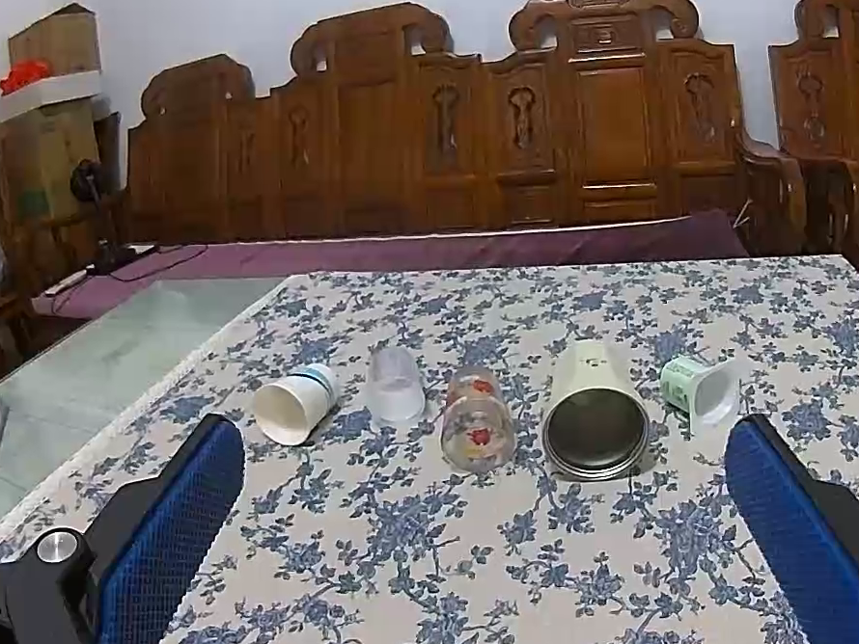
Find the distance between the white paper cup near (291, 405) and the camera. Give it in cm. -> Depth: 56.3 cm.
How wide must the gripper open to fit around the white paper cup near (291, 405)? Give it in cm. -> 6.2 cm or so.
